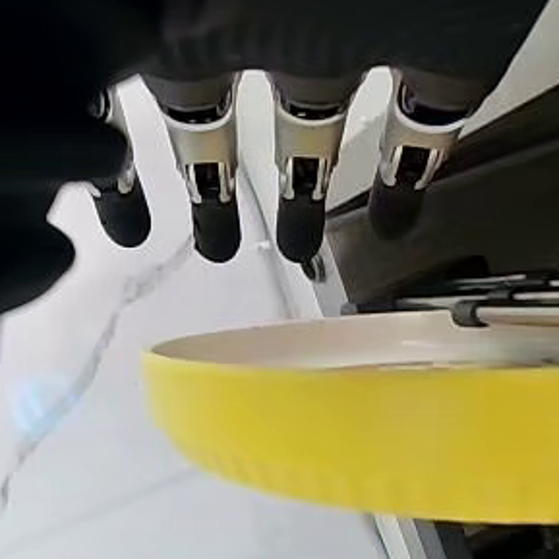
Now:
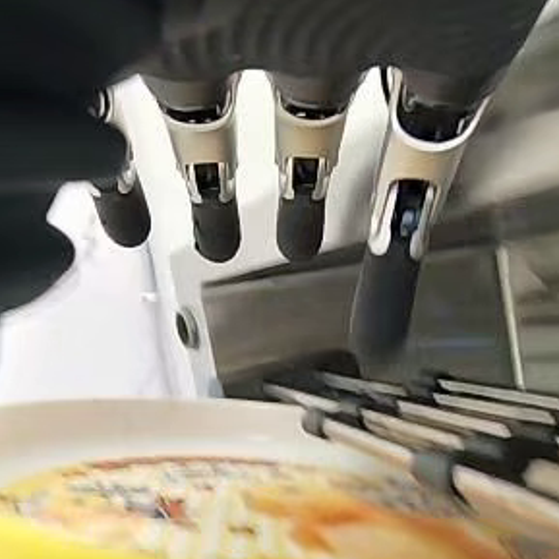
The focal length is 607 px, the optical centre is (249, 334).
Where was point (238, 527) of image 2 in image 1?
hidden
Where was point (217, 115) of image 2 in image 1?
on the gripper
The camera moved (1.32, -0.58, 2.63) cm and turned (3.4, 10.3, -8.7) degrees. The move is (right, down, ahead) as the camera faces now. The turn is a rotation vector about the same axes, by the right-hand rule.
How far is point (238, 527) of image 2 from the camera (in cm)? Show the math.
Match in image 1: hidden, so can't triangulate
Depth by eye ~ 14.8 cm
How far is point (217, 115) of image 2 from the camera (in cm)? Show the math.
Match in image 1: it moves with the camera, so can't triangulate
Depth by eye ~ 11.8 cm
